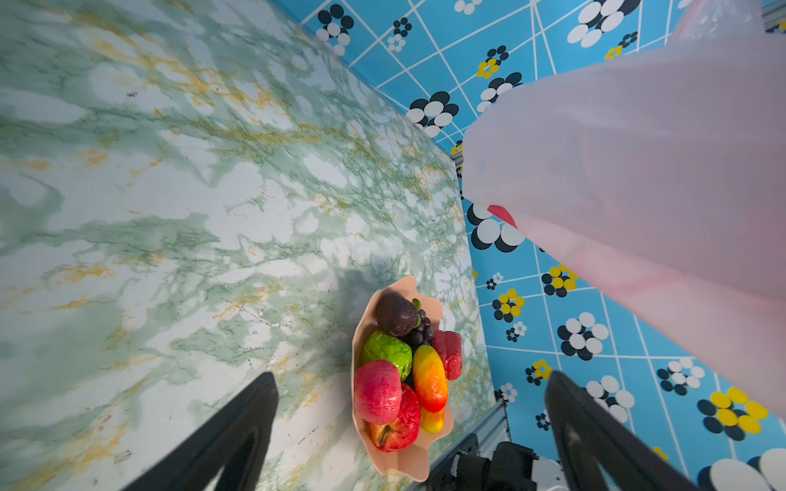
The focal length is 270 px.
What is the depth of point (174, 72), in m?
0.30
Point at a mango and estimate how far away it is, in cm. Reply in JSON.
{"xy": [430, 377], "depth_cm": 37.7}
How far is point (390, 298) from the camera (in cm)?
39.6
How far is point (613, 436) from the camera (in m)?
0.07
